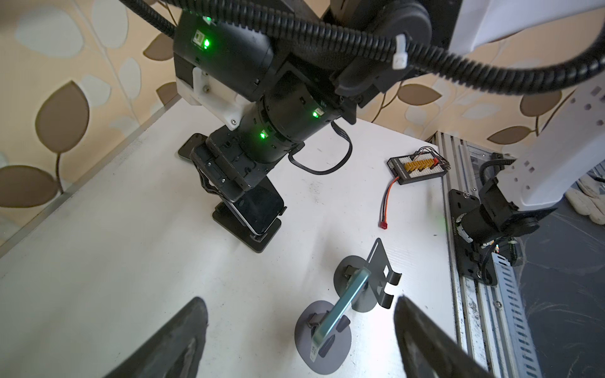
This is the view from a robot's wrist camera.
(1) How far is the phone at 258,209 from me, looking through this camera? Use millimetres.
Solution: 320 mm.
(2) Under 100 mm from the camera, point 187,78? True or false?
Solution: False.
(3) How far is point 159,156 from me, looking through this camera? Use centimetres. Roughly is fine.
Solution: 44 cm.
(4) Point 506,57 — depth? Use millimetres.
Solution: 475 mm.
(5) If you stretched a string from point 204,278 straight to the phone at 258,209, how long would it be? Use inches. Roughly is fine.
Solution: 5 in.
